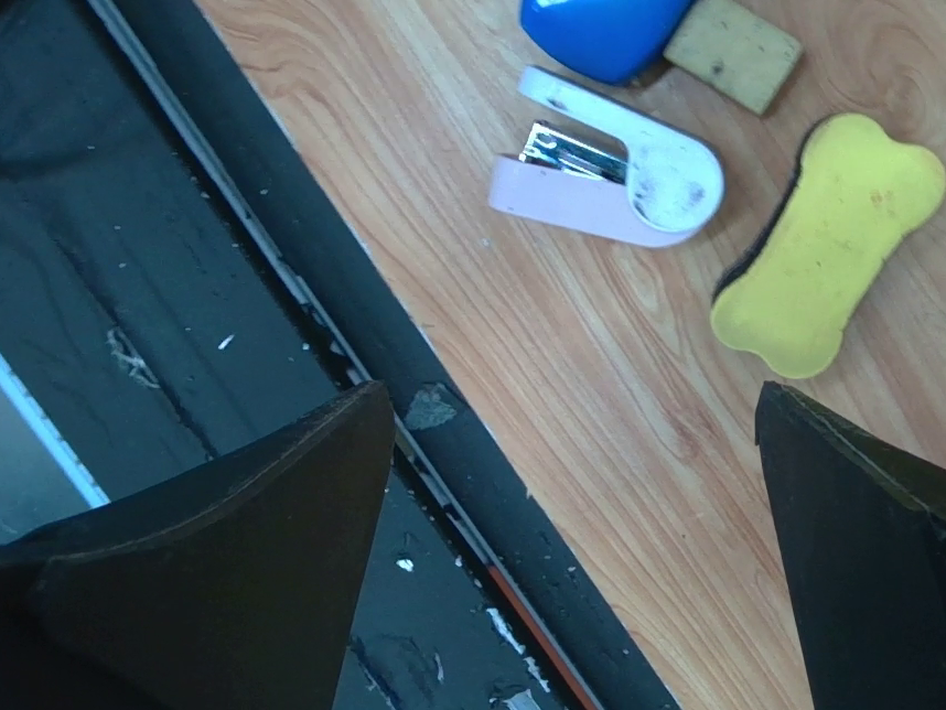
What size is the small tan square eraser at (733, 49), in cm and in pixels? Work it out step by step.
Physical size ≈ 3.2 cm
Edges: (684, 19), (784, 81)
Size in pixels = sqrt((784 - 684)^2 + (81 - 19)^2) = 118 px
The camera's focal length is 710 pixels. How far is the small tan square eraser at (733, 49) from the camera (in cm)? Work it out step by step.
Distance = focal length * physical size / size in pixels = 710 * 3.2 / 118 = 19.3 cm
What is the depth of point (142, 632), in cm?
6.5
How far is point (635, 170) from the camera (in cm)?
19.2
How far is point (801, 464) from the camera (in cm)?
11.8
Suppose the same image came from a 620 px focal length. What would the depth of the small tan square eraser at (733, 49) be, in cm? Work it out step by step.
Distance = focal length * physical size / size in pixels = 620 * 3.2 / 118 = 16.8 cm
